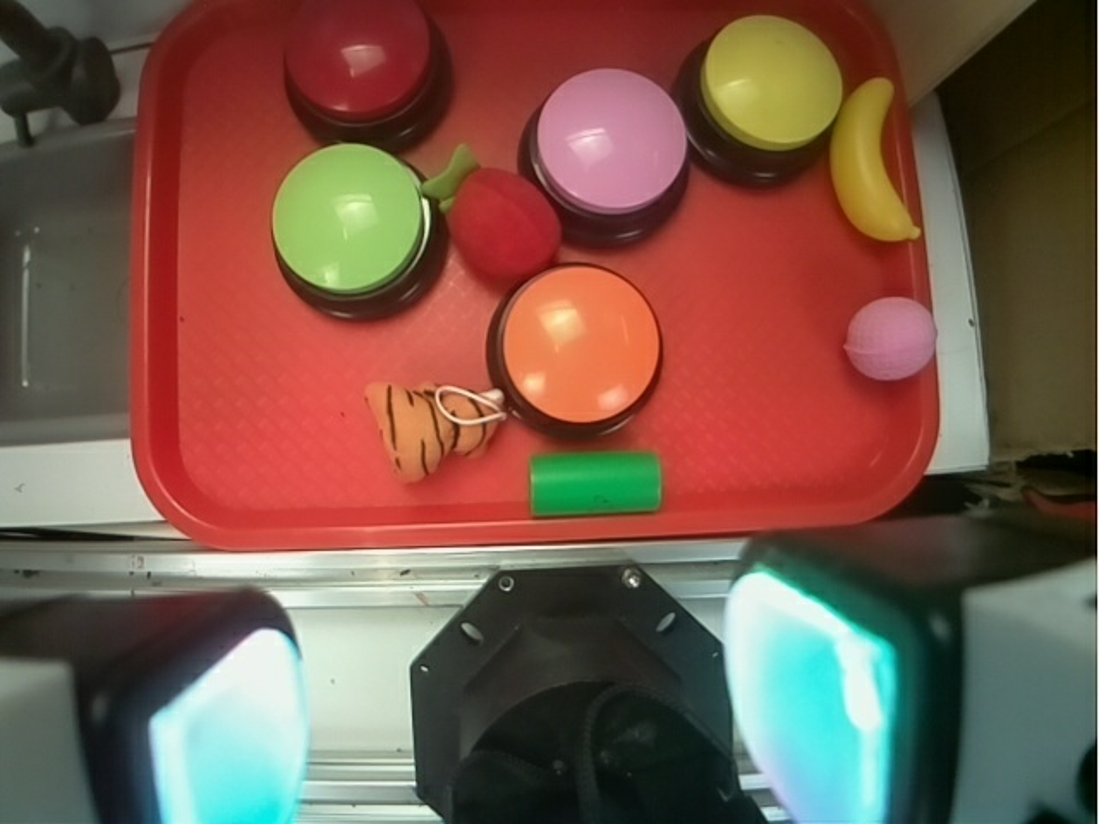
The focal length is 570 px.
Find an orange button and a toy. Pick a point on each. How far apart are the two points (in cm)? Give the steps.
Orange button: at (579, 344), depth: about 25.8 cm
Toy: at (426, 428), depth: about 25.0 cm
Gap in the image plane: about 7.8 cm
Depth gap = 25.8 - 25.0 = 0.8 cm
Total distance = sqrt(gap in the image plane^2 + depth gap^2) = sqrt(7.8^2 + 0.8^2) = 7.8 cm
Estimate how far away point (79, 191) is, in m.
0.301
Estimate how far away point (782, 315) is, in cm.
30.0
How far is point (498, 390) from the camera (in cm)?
26.8
